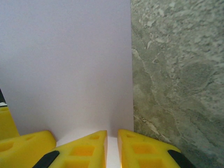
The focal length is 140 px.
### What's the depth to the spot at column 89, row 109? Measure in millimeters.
Maybe 90mm.

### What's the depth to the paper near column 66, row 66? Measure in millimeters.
Maybe 85mm.

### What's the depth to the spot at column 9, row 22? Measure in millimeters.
Maybe 92mm.

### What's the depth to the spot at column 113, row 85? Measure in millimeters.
Maybe 77mm.

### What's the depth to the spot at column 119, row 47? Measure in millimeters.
Maybe 68mm.

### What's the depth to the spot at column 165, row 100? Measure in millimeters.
Maybe 64mm.

